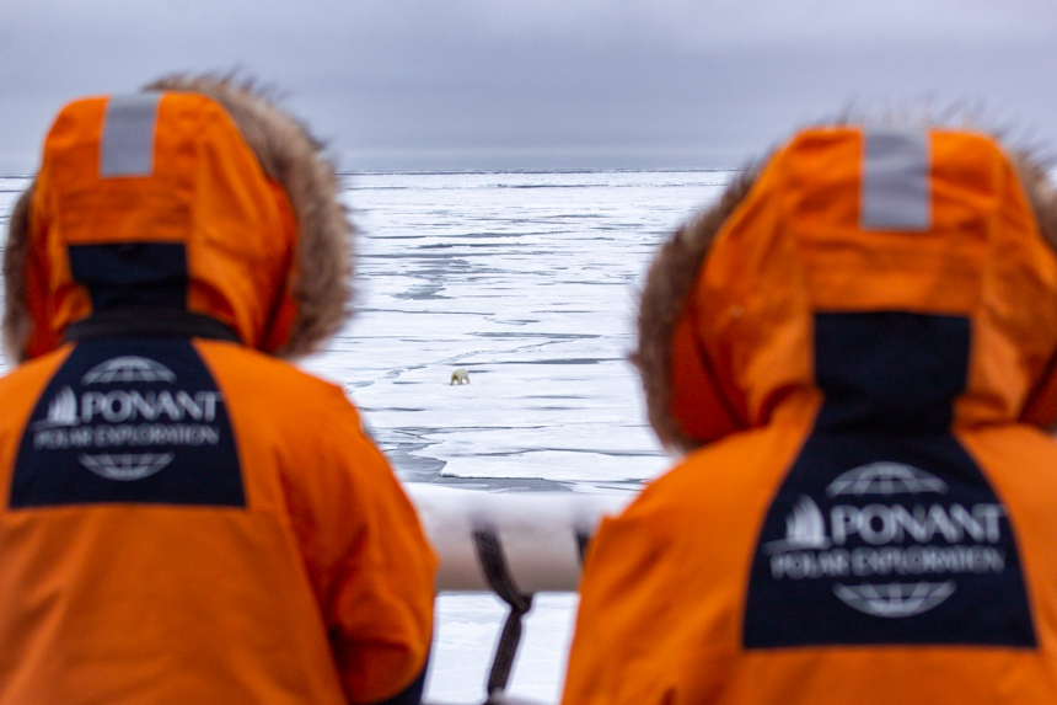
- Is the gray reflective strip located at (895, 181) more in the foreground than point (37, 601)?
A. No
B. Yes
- B
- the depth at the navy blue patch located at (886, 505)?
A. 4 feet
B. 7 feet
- A
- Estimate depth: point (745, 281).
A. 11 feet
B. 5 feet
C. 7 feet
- B
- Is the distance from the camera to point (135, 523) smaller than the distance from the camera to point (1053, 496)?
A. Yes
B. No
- B
